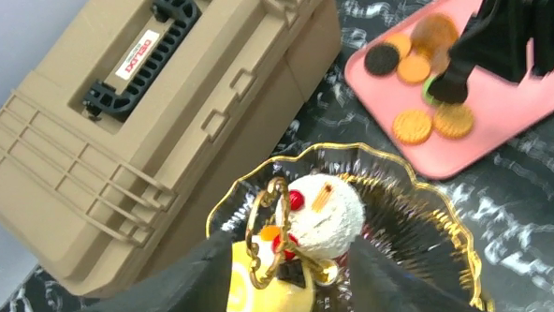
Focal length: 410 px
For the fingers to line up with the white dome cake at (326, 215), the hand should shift 2 centimetres right.
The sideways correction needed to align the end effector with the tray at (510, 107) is 27 centimetres right.
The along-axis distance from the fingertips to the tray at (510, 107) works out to 31 centimetres.
